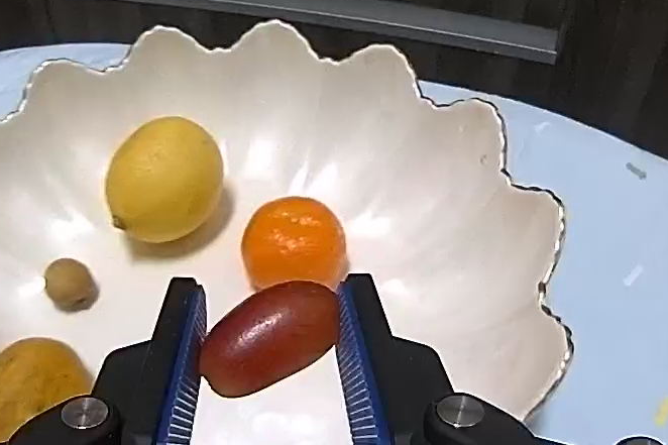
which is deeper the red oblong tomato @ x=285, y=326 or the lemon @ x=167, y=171 The lemon.
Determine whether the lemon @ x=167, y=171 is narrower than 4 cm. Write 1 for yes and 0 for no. 0
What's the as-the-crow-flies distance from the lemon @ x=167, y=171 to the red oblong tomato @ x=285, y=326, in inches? 6.8 in.
